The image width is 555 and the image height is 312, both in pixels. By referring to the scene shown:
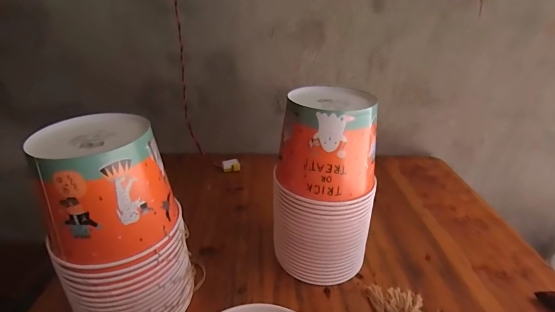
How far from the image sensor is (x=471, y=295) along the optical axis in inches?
19.99

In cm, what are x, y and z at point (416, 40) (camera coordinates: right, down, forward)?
(35.0, -29.0, 81.0)

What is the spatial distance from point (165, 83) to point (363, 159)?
1.905ft

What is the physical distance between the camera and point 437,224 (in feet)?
2.174

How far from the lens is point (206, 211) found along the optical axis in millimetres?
692

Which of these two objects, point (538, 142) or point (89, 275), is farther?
point (538, 142)

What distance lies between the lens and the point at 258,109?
2.854ft

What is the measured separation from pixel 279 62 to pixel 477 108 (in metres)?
0.554

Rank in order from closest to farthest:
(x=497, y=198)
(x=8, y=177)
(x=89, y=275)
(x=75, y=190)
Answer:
(x=75, y=190)
(x=89, y=275)
(x=497, y=198)
(x=8, y=177)

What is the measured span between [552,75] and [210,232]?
95.3 centimetres

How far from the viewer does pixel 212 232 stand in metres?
0.631

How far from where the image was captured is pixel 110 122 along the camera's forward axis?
410mm

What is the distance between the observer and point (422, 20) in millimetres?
785

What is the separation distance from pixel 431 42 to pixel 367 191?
531mm

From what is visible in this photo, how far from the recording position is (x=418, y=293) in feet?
1.665

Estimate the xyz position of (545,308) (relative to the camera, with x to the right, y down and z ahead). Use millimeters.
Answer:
(404, 231, 487)

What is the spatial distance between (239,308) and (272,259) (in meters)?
0.235

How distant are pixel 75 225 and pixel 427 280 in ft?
1.705

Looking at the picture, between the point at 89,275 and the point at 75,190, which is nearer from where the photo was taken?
the point at 75,190

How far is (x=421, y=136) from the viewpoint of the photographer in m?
0.913

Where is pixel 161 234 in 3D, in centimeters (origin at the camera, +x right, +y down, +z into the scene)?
(-14.5, 9.8, 40.4)

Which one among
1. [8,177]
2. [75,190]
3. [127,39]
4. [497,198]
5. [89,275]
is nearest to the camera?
[75,190]

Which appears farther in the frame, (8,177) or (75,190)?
(8,177)
